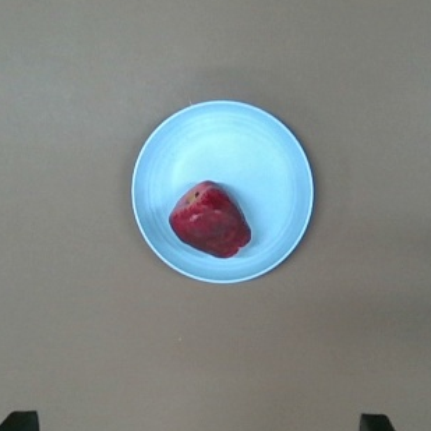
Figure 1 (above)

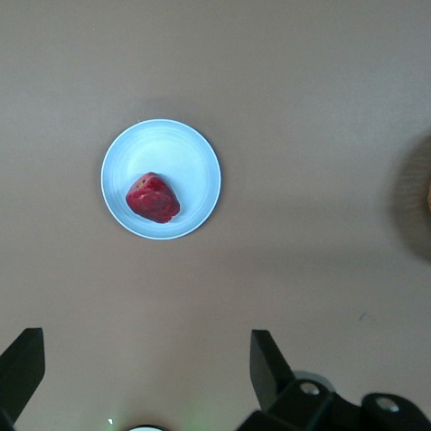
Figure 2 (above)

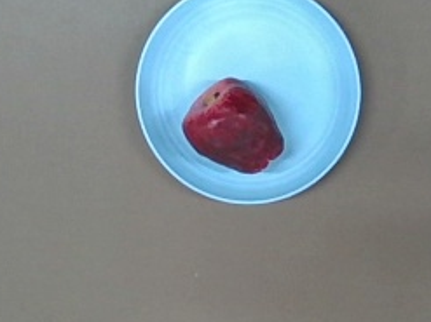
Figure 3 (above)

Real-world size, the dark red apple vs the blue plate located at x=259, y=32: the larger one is the blue plate.
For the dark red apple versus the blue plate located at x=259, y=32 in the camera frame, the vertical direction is down.
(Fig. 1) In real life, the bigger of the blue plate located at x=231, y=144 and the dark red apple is the blue plate.
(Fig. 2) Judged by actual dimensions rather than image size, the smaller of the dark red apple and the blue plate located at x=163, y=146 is the dark red apple.
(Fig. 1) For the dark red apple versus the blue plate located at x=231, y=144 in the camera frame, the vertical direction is down.
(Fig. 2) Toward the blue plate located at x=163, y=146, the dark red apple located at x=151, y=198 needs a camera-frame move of 0.017 m right, 0.089 m up and 0.046 m forward.
